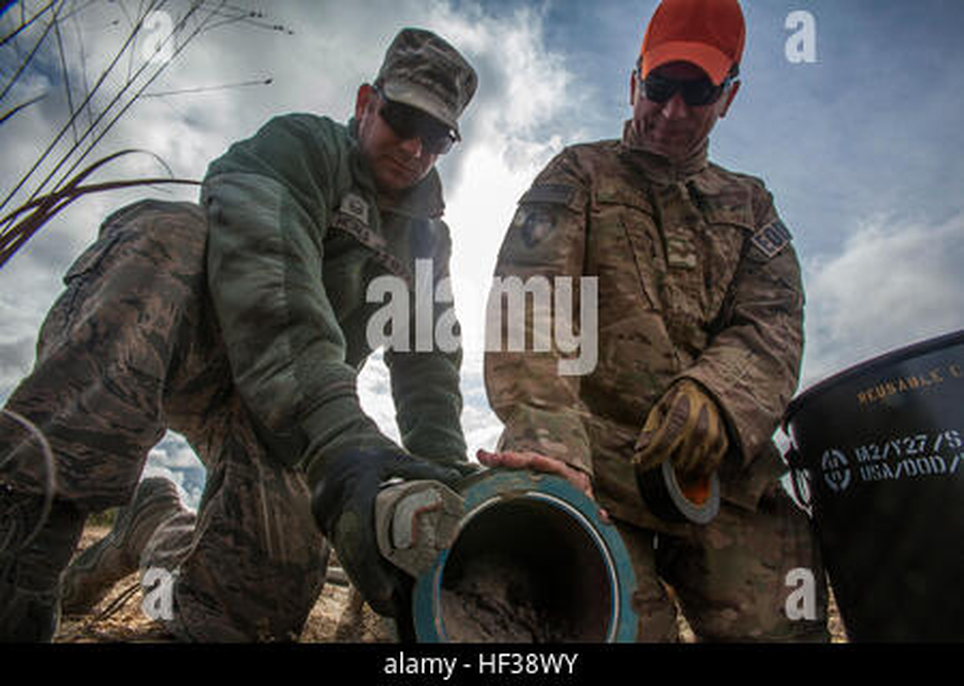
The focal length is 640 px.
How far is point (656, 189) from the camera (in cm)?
112.0
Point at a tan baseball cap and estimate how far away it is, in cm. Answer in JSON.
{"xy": [427, 76], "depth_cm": 116.4}
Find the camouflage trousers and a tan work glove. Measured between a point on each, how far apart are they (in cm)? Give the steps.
Camouflage trousers: at (731, 577), depth ≈ 93.6 cm
Tan work glove: at (684, 434), depth ≈ 82.1 cm
Gap in the image plane ≈ 24.8 cm
Depth gap = 93.6 - 82.1 = 11.5 cm
Straight-line distance = √(gap in the image plane² + depth gap²) = √(24.8² + 11.5²) = 27.3 cm
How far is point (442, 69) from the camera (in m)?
1.171
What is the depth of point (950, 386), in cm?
78.7
